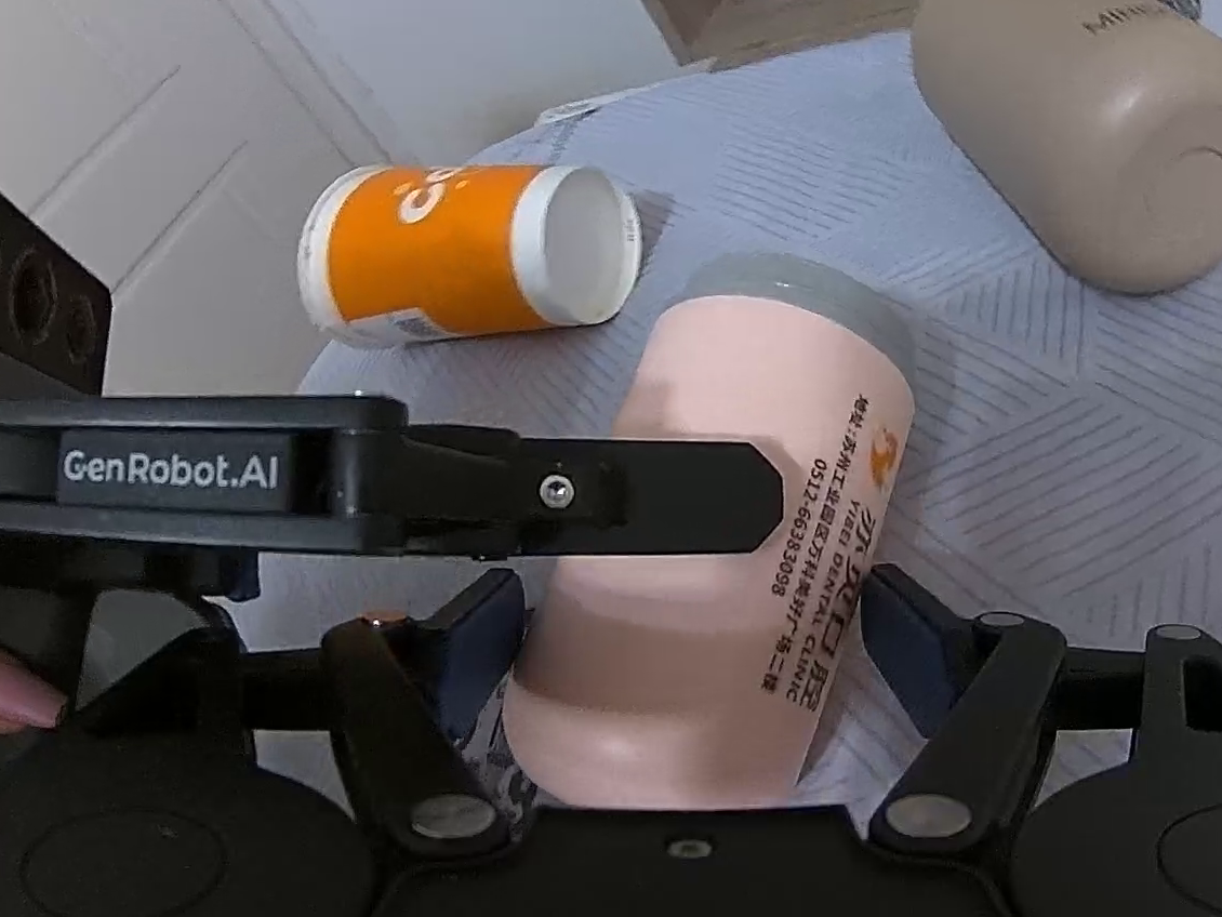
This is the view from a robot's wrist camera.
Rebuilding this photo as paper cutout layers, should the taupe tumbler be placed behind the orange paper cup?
no

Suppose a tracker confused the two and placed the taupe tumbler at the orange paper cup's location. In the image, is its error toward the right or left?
left

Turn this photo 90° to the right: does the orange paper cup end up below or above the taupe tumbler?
above

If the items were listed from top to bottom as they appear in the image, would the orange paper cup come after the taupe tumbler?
yes

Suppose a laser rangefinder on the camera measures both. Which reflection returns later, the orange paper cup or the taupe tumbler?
the orange paper cup

